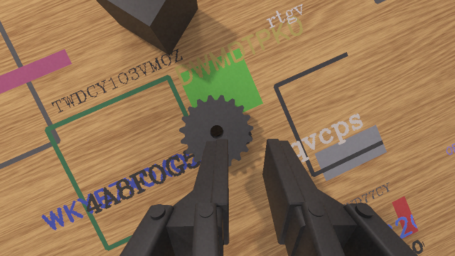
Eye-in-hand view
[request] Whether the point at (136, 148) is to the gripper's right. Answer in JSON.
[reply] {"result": false}
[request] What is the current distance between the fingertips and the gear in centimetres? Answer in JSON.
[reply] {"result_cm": 3.7}
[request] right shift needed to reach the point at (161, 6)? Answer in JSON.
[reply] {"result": false}
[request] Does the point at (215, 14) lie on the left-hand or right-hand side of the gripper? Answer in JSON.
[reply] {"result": "left"}
